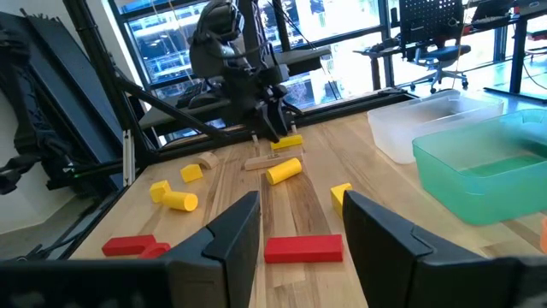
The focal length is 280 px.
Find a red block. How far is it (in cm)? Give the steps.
Pixel: (320, 248)
Edge pixels: (265, 250), (342, 247)
Size in pixels = √((342 - 265)² + (250 - 247)²) = 77 px
Actual size ≈ 8.9 cm
Distance = focal length · actual size / size in pixels = 280 · 8.9 / 77 = 32.4 cm
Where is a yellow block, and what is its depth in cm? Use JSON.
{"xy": [191, 172], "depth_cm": 58.8}
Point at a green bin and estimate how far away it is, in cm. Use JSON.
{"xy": [481, 159], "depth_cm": 40.8}
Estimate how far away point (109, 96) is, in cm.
68.0
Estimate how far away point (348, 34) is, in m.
3.223
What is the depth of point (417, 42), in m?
2.224
